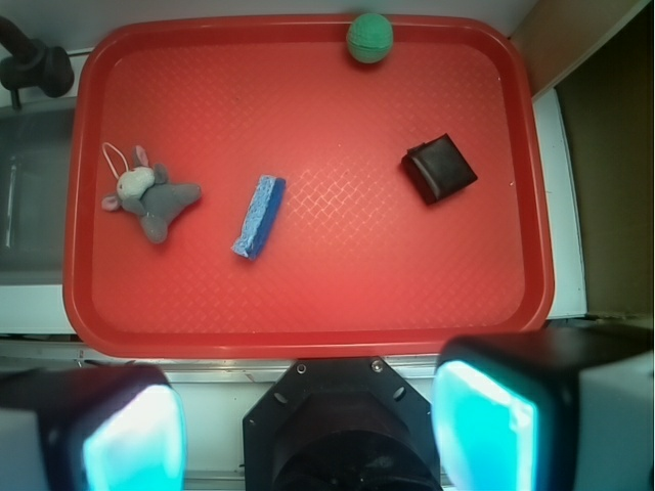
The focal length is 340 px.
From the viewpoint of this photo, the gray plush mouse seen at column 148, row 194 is 25.8cm away.
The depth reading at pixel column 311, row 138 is 29.8cm.
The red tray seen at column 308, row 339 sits 27.6cm from the camera.
